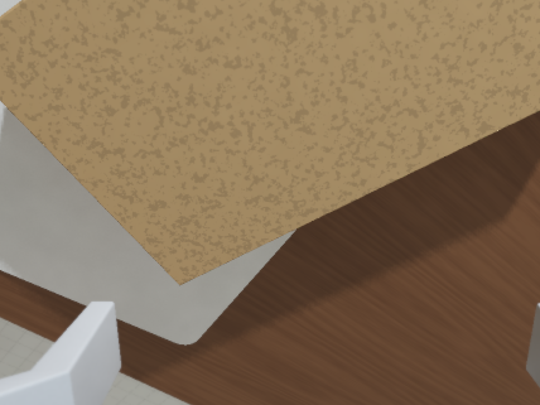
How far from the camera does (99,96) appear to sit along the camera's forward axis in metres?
0.16

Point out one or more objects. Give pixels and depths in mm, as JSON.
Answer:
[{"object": "box", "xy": [347, 33], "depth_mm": 148}]

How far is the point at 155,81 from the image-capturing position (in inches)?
6.19

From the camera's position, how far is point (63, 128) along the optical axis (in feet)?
0.55

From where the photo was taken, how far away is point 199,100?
0.16 m

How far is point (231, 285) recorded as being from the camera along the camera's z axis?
0.28m

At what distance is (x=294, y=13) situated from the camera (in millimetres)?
145

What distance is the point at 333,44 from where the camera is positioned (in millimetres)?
151

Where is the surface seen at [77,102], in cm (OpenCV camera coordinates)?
(-6.7, -3.5, 16.1)

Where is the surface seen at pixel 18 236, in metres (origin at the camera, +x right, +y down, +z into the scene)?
(-0.138, 0.018, 0.259)

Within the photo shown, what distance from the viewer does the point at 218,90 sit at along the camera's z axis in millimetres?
159
